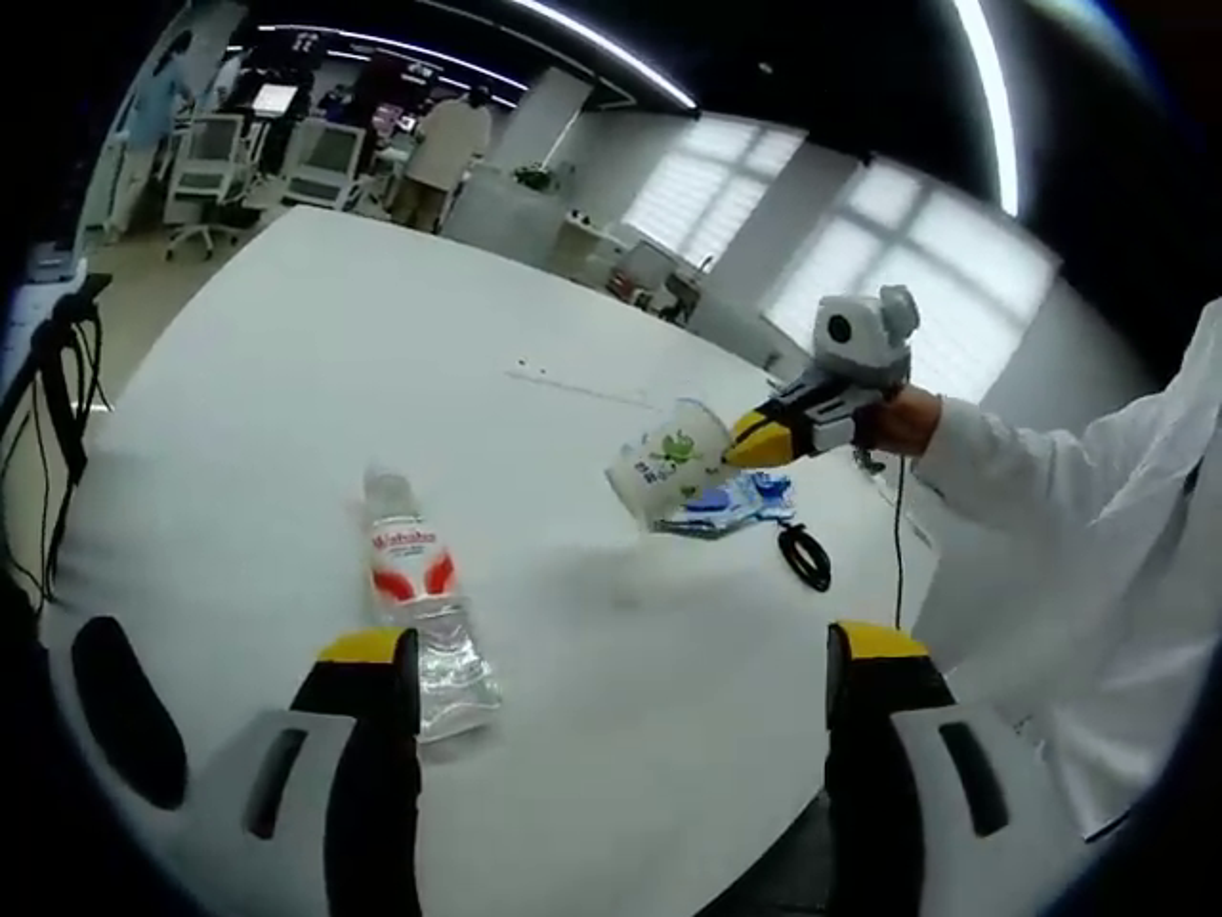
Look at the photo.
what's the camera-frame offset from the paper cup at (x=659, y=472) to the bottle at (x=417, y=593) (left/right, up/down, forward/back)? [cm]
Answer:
left 12.6 cm / down 5.6 cm / back 9.8 cm
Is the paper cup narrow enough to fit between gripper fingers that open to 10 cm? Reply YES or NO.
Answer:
YES
